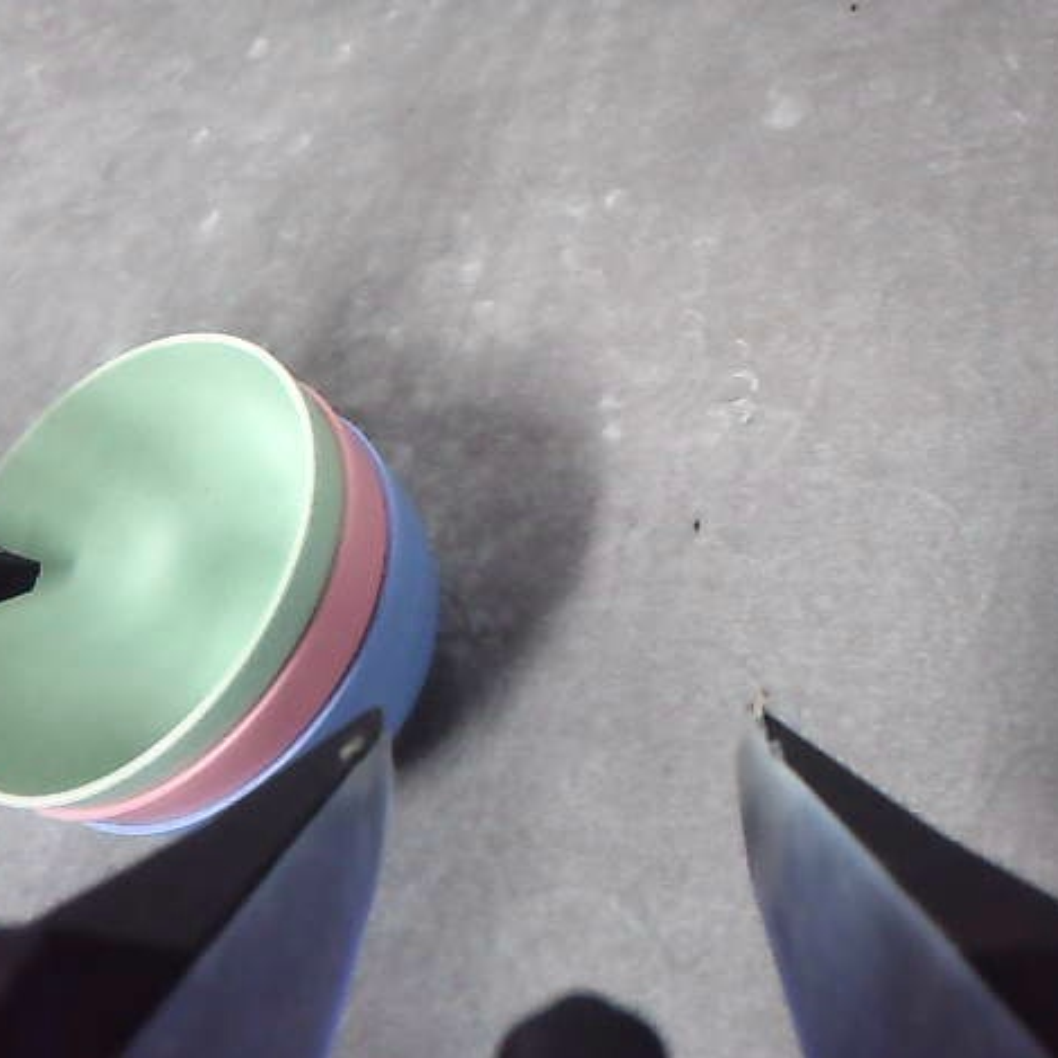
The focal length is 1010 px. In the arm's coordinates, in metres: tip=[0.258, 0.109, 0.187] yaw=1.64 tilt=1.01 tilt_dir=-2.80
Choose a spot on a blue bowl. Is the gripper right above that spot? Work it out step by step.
Blue bowl: pixel (384, 677)
Where the gripper would land: (821, 973)
Error right in the picture ≈ -0.104 m
Error up in the picture ≈ 0.075 m
Picture right, in the arm's axes = (cos(yaw), sin(yaw)) = (cos(1.64), sin(1.64)) = (-0.069, 0.998)
Picture up, in the arm's axes = (-sin(yaw), cos(yaw)) = (-0.998, -0.069)
Move = error right * picture right + error up * picture up = -0.104 * (-0.069, 0.998) + 0.075 * (-0.998, -0.069) = (-0.068, -0.109) m
Goal = tip + move = (0.258, 0.109) + (-0.068, -0.109) = (0.190, 0.000) m
Length of the move = sqrt((-0.068)^2 + (-0.109)^2) = 0.128 m
Lined up (within 0.02 m)? 0.128 >= 0.02, so no
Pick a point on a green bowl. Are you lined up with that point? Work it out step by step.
Green bowl: pixel (174, 495)
Where the gripper would land: (821, 973)
Error right in the picture ≈ -0.189 m
Error up in the picture ≈ 0.154 m
Picture right, in the arm's axes = (cos(yaw), sin(yaw)) = (cos(1.64), sin(1.64)) = (-0.069, 0.998)
Picture up, in the arm's axes = (-sin(yaw), cos(yaw)) = (-0.998, -0.069)
Move = error right * picture right + error up * picture up = -0.189 * (-0.069, 0.998) + 0.154 * (-0.998, -0.069) = (-0.141, -0.199) m
Goal = tip + move = (0.258, 0.109) + (-0.141, -0.199) = (0.117, -0.090) m
Length of the move = sqrt((-0.141)^2 + (-0.199)^2) = 0.244 m
Lined up (within 0.02 m)? 0.244 >= 0.02, so no
